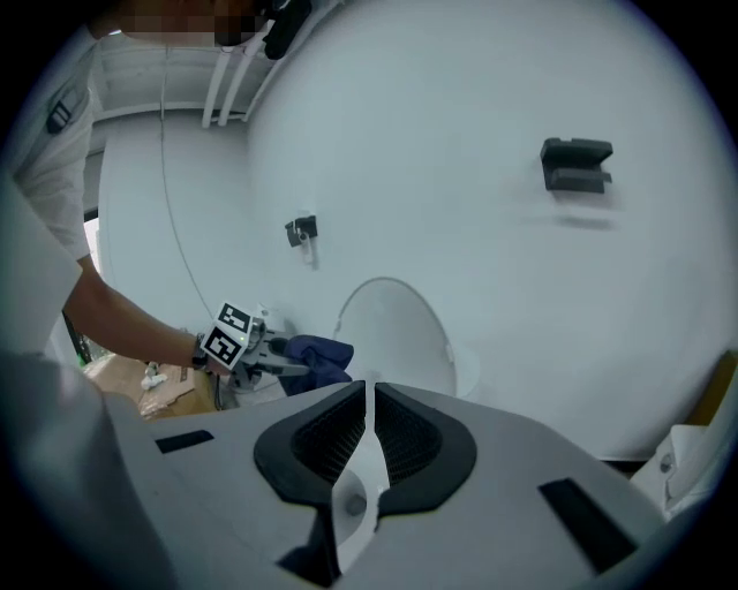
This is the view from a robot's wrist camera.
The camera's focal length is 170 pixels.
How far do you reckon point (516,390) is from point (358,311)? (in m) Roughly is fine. about 0.59m
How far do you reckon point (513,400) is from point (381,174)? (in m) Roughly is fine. about 0.94m
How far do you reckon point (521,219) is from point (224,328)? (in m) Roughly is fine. about 0.66m
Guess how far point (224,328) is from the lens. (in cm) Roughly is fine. about 21cm
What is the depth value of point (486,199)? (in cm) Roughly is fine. about 38cm
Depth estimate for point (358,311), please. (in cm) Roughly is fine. about 41cm
